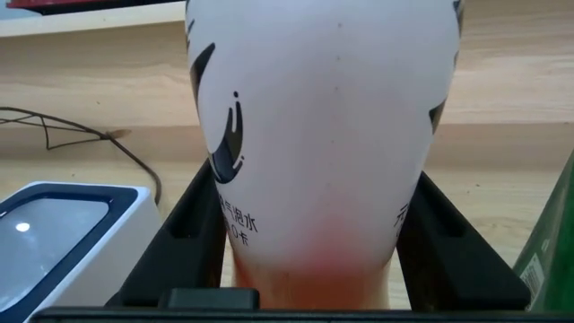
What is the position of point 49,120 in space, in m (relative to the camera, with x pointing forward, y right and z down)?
(0.524, -0.427, -0.071)

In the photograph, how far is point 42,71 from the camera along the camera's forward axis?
493 millimetres

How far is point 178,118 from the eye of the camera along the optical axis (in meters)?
0.492

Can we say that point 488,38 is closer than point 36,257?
No

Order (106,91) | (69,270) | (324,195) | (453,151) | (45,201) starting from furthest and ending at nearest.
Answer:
1. (106,91)
2. (453,151)
3. (45,201)
4. (69,270)
5. (324,195)

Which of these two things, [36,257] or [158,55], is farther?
[158,55]

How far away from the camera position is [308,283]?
3.15 inches

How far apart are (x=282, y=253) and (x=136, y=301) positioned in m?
0.035

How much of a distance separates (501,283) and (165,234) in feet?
0.276

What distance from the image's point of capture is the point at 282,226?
0.233 ft

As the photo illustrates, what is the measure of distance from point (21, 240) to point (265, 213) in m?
0.154

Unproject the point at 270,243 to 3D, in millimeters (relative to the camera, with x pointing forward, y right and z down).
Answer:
(75, -4, 21)

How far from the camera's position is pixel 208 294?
0.202 ft

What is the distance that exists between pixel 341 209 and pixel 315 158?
0.015 meters

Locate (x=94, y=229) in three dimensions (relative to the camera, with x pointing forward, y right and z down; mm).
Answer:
(150, -99, 36)

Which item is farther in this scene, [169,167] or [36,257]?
[169,167]

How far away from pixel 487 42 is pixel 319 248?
1.271 feet

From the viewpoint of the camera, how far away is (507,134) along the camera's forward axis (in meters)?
0.351

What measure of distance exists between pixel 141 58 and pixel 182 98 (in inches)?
3.31

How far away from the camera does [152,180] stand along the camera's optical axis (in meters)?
0.332

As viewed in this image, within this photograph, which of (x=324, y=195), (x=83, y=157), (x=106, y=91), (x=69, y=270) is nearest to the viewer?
(x=324, y=195)

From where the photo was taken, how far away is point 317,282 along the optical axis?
80 mm

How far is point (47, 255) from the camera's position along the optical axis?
13.8cm
